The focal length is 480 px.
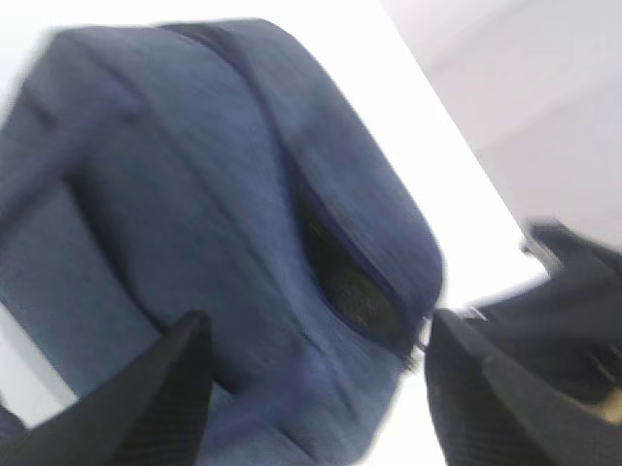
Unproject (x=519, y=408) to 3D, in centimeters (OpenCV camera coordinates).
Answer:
(3.3, 3.0, 7.5)

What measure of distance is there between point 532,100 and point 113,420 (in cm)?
132.1

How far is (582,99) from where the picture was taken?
1.17 metres

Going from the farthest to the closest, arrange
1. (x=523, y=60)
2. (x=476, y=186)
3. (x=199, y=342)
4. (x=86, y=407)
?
(x=523, y=60), (x=476, y=186), (x=199, y=342), (x=86, y=407)

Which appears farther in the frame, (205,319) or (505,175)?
(505,175)

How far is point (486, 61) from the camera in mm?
1179

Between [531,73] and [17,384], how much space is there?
4.025ft

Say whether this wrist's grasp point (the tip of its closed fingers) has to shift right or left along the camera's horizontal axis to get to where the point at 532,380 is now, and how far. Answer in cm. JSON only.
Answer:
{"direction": "right", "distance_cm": 3.6}

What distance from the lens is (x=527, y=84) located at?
1191mm

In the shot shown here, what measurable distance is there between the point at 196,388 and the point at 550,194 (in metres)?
1.42

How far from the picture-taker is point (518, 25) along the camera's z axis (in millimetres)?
1109

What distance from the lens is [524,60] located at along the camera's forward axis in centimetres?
115.6

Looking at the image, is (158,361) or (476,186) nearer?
(158,361)

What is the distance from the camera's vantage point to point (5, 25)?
1.126 ft

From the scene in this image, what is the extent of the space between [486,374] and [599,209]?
142.6 centimetres

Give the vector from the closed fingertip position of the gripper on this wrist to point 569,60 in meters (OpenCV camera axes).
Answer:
(0.599, -0.397, 1.003)

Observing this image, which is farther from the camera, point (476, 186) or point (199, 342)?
point (476, 186)

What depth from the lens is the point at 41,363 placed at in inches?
10.73

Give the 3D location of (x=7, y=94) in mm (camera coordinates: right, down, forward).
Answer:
(-203, -82, 322)

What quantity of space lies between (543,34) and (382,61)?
1.943ft

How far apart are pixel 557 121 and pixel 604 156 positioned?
150 mm

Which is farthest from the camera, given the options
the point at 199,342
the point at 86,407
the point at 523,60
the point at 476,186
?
the point at 523,60

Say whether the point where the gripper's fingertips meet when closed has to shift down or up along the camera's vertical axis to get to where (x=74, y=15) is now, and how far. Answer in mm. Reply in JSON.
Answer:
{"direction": "up", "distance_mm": 194}

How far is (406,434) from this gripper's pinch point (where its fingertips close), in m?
0.37

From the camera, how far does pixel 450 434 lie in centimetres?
10.2

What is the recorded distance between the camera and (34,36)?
0.36 meters

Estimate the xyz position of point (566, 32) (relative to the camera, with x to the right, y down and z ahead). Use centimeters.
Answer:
(57.5, -41.7, 108.8)
